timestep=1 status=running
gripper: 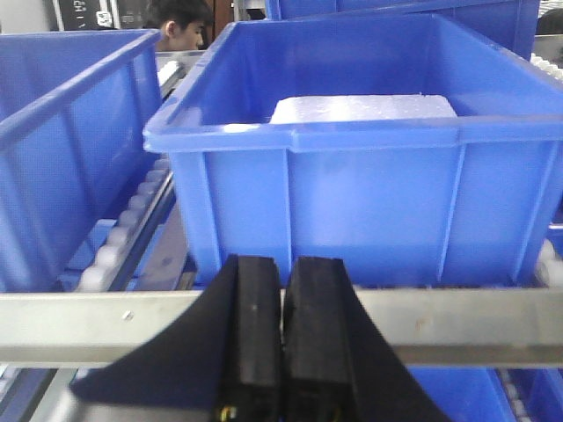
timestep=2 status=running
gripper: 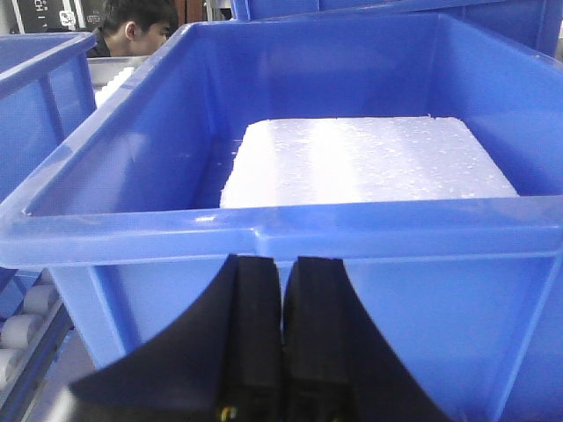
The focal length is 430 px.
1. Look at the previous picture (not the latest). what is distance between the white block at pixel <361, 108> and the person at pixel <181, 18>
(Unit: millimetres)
1164 millimetres.
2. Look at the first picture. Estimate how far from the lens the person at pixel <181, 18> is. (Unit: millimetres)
1554 millimetres.
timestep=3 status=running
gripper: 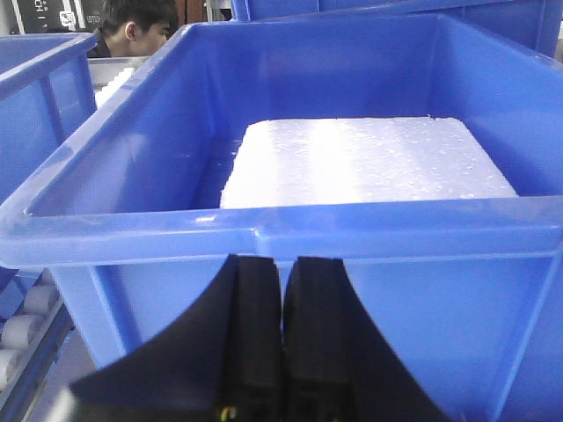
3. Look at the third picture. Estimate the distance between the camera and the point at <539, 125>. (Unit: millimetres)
344 millimetres.
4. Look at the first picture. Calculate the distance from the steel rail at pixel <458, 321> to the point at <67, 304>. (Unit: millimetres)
354 millimetres.
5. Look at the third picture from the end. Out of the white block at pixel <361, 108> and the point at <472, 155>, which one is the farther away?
The white block at pixel <361, 108>.
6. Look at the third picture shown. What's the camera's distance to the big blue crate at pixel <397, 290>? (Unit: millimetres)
201 millimetres.
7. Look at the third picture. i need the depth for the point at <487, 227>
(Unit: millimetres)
163 millimetres.
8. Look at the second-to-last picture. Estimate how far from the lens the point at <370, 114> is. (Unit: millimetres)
620 millimetres.
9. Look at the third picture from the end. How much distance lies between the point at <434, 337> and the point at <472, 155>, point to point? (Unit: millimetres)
170 millimetres.
